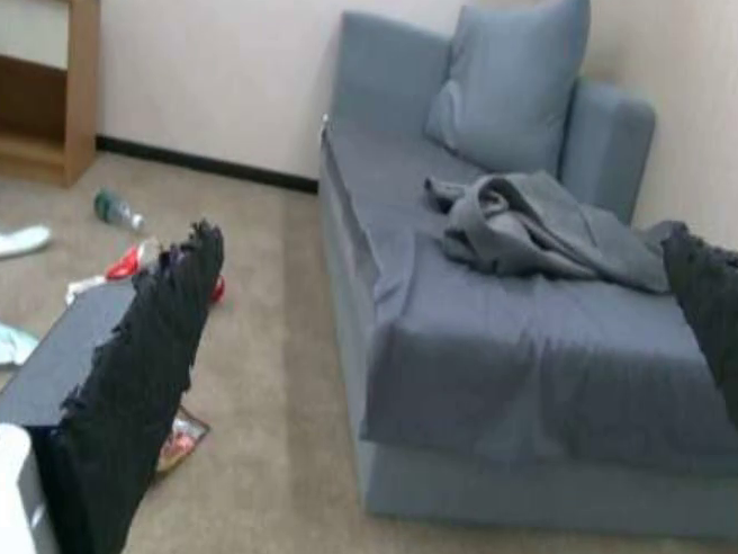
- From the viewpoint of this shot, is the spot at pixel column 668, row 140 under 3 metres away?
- yes
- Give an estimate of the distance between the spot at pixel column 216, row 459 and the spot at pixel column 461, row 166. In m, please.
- 1.03 metres
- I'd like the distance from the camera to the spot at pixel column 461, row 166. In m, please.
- 1.66 metres
